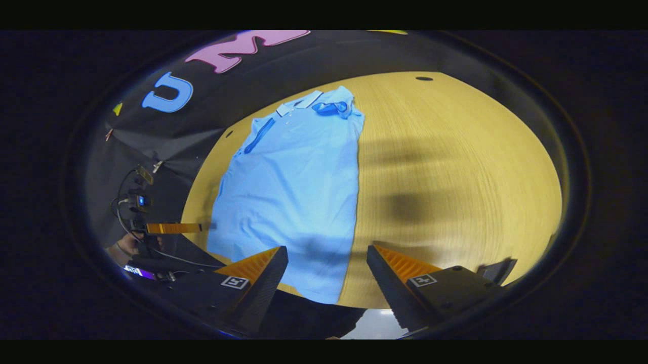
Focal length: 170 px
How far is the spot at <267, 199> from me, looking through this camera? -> I'd say 287 millimeters.
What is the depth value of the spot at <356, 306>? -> 146 millimeters or so.
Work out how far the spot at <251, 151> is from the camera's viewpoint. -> Estimated at 410 millimeters.
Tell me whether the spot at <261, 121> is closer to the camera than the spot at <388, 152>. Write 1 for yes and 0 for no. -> 0
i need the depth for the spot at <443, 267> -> I'd estimate 126 millimeters.
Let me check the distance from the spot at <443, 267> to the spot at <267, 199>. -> About 303 millimeters apart.
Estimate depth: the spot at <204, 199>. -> Maybe 457 millimeters.
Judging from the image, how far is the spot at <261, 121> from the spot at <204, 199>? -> It comes to 376 millimeters.
